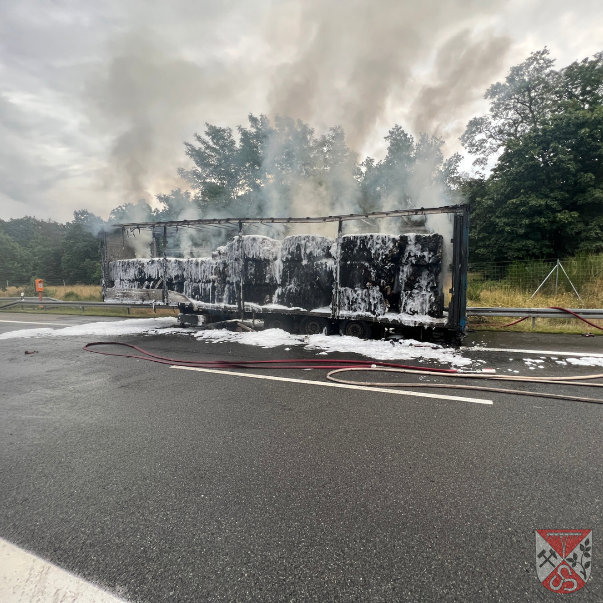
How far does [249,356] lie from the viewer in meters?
6.04

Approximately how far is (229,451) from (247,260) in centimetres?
633

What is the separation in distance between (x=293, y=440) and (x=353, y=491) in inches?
31.9

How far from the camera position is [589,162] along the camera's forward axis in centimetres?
1532

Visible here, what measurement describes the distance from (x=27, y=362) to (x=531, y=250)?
65.8 ft

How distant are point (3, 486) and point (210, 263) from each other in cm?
710

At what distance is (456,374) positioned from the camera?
15.2 ft

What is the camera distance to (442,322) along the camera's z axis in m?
6.57

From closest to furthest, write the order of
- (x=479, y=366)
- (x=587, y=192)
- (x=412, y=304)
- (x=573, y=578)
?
(x=573, y=578) < (x=479, y=366) < (x=412, y=304) < (x=587, y=192)

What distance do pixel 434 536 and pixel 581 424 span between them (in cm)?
235

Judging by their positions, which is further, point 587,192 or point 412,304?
point 587,192

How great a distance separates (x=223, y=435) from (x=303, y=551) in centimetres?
148

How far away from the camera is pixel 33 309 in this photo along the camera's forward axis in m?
16.7

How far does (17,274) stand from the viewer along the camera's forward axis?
42.1m

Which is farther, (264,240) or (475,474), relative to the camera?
(264,240)

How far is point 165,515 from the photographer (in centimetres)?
199

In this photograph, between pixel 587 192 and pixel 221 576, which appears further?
pixel 587 192

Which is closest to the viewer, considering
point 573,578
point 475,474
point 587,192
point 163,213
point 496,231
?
point 573,578

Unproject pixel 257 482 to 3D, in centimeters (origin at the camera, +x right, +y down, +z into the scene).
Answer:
(-31, 130, 228)

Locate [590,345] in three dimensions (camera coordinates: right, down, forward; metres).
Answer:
(5.70, 0.87, 6.27)

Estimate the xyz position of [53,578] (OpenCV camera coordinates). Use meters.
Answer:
(-1.24, 1.39, 1.59)

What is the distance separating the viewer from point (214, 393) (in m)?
4.10

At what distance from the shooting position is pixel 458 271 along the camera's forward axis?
21.5 ft
